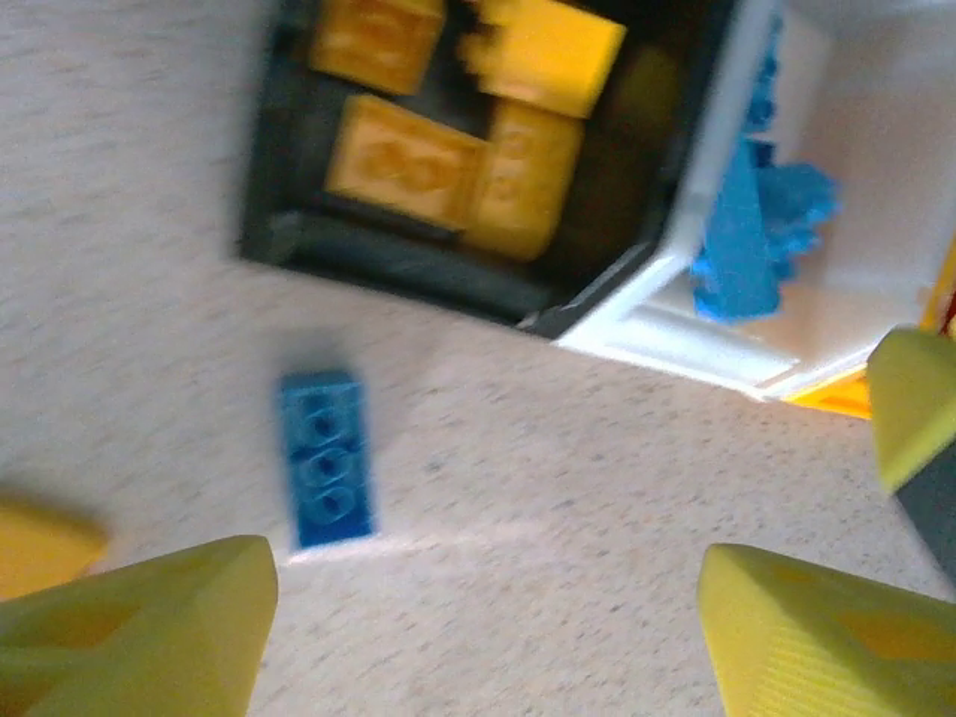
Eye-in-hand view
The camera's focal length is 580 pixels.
Operator: The gripper must shift which way to line up with the single blue brick at pixel (326, 456), left or right?
Robot: Left.
Operator: Teleop check — nudging the hand 8 inches forward, would it still be short of the orange brick at pixel (38, 545)?
Robot: No.
Operator: Depth of the single blue brick at pixel (326, 456) from the viewer?
Robot: About 8.6 inches.
Operator: need to line the fingers up with the black bin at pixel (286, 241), which way, left or right?
Robot: Left.
Operator: The gripper must shift which way to line up with the orange brick at pixel (38, 545), left or right?
Robot: Left.
Operator: Distance of the black bin from the lens?
Robot: About 6.9 inches.
Operator: Looking through the wrist camera, do I go up or down to face the black bin head-on?
Robot: Up.
